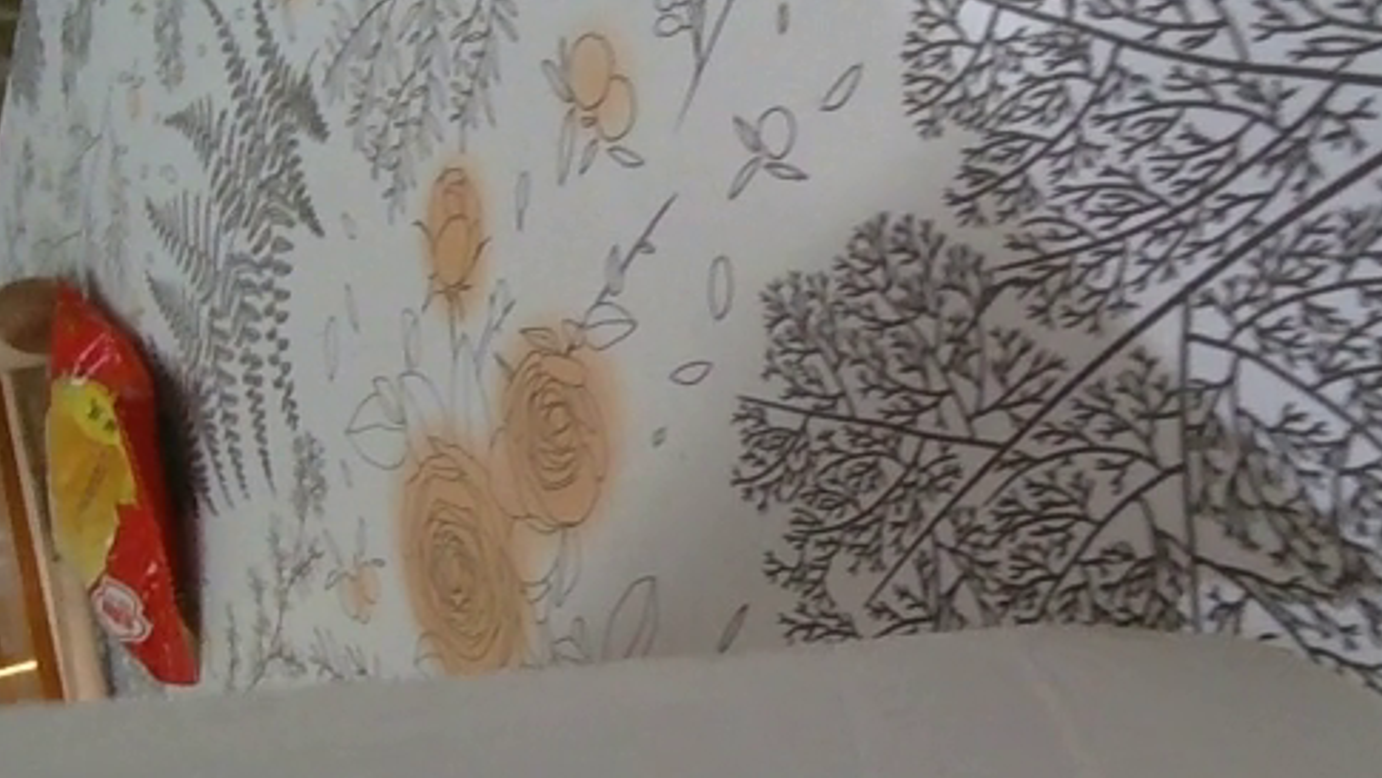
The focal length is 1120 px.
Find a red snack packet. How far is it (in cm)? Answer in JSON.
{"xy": [104, 474], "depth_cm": 30.3}
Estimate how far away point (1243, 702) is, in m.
0.083
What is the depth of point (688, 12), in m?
0.133
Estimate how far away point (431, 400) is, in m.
0.189
